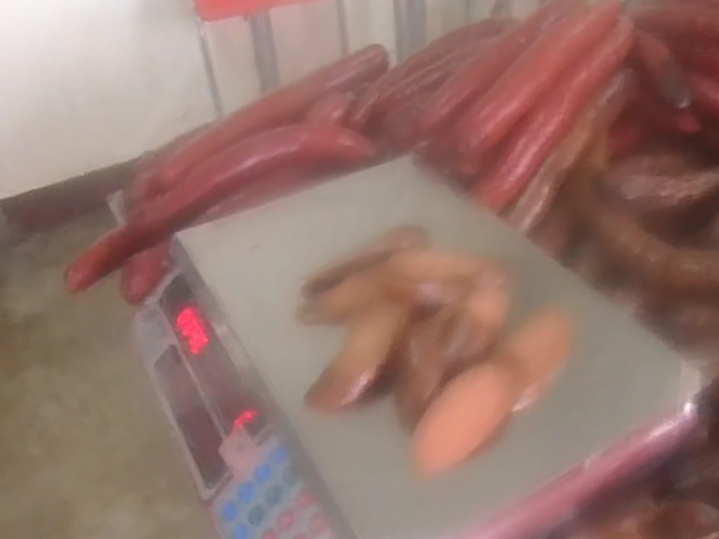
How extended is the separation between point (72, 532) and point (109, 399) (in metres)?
0.252

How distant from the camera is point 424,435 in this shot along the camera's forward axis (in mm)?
390

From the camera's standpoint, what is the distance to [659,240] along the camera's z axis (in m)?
0.568

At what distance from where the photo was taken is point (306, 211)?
59.0 cm

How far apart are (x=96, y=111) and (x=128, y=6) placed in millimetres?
348

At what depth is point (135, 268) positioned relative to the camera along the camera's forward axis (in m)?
0.616

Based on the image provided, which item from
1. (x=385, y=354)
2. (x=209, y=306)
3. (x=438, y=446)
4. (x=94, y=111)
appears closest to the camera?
(x=438, y=446)

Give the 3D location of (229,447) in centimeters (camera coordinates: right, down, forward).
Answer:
(-9.1, 12.4, 46.4)

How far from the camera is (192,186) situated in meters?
0.665

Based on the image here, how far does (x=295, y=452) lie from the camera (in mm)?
423

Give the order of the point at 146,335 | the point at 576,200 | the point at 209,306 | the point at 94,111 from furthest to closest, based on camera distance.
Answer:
the point at 94,111 → the point at 576,200 → the point at 146,335 → the point at 209,306

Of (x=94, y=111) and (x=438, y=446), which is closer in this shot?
(x=438, y=446)

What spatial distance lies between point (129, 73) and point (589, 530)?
6.969 ft

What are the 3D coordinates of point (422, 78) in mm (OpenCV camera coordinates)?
(67, -203, 707)

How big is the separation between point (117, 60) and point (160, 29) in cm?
16.9

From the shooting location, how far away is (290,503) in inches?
16.47

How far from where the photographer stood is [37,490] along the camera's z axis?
4.575 feet

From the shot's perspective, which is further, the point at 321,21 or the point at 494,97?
the point at 321,21

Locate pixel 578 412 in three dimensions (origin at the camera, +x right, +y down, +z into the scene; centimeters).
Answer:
(14.0, 9.2, 42.5)

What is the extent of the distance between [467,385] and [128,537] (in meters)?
1.066

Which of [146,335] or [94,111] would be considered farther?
[94,111]

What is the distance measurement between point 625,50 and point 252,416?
0.523 m

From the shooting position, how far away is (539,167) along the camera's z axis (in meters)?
0.635
